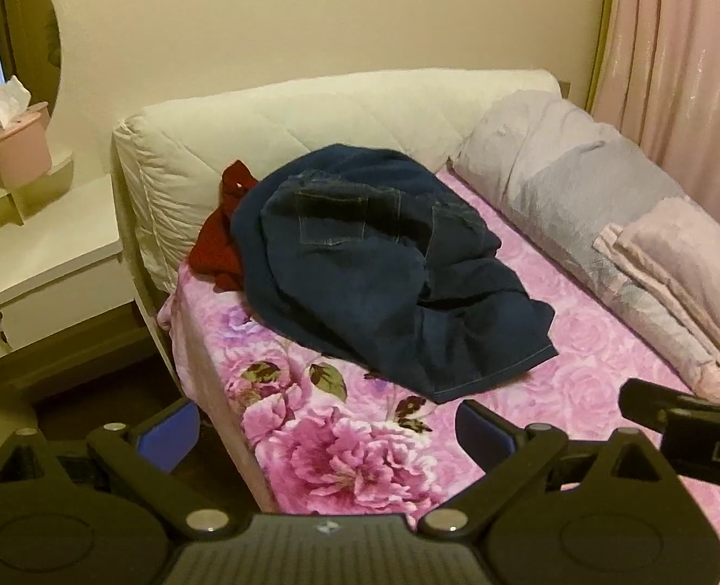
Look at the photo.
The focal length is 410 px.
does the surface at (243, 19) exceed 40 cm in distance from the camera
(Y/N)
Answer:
Y
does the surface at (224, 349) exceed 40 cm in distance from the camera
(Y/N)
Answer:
Y
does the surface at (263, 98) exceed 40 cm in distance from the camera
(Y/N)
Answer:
Y
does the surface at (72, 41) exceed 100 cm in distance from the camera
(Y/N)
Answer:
N
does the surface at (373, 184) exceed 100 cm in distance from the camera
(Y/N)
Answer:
N
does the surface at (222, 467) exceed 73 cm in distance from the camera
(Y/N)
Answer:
Y
